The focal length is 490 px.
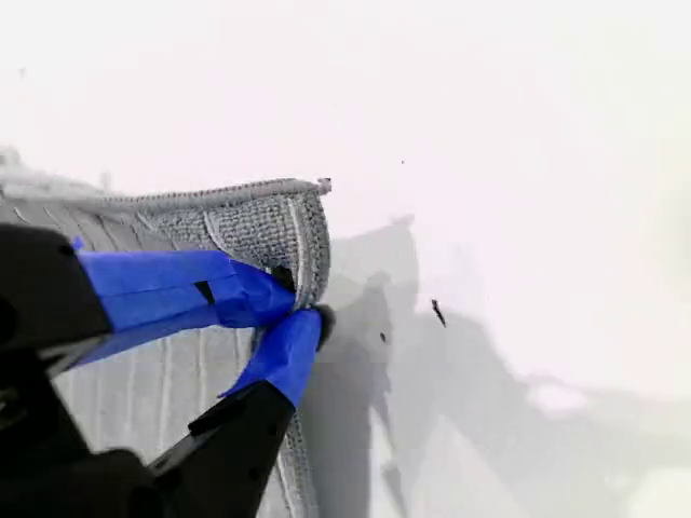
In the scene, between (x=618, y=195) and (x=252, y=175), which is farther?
(x=252, y=175)

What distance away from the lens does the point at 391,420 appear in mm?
183

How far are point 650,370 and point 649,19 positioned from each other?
109 millimetres

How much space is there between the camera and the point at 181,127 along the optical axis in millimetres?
220

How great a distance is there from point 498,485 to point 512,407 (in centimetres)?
2.7

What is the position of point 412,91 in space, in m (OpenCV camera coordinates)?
(0.024, -0.063, 0.183)

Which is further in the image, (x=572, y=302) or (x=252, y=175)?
(x=252, y=175)

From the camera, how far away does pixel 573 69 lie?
162mm

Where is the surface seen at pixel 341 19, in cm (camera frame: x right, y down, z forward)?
(-0.3, -9.5, 19.5)

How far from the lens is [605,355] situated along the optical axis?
0.509 feet

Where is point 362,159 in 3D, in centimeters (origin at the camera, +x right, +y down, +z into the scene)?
(0.5, -3.8, 18.8)

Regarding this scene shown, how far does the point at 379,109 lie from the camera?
0.613 ft

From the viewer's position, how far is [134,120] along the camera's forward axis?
0.229 meters

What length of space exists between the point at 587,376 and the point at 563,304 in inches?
0.93

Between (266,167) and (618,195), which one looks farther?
(266,167)

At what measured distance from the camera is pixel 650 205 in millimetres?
153

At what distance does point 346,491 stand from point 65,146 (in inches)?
8.13

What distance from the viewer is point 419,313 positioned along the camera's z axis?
17.7 centimetres

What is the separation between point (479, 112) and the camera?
0.568 ft

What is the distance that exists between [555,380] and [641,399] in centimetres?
2.5

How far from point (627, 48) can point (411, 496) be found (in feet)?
0.557
